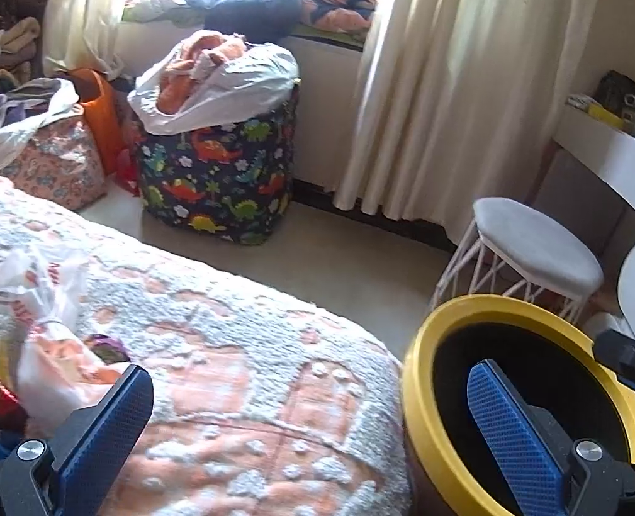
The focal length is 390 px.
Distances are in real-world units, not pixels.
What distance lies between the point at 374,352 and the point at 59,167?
1214 millimetres

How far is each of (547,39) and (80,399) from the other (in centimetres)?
134.6

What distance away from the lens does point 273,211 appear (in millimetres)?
1250

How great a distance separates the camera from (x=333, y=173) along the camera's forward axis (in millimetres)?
1404

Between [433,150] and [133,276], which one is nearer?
[133,276]

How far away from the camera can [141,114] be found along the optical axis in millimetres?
939

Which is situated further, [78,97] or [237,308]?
[78,97]

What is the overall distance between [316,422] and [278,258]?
3.283ft

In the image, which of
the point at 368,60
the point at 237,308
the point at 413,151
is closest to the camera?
the point at 237,308

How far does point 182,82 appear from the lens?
953 mm

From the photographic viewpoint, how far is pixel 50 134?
988 mm

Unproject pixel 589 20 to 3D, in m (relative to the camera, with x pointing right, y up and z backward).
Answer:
(0.887, 0.771, -0.842)

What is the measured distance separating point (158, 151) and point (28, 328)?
978 mm

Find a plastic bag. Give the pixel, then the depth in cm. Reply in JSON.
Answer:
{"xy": [45, 305], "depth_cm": 19.5}

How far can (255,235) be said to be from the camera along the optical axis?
1234 mm

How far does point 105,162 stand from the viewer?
1.34 meters

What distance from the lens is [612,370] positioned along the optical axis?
0.464 ft

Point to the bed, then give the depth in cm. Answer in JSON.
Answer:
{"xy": [243, 368], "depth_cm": 26.3}

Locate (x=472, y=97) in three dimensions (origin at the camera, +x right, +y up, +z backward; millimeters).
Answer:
(508, 521, -1115)
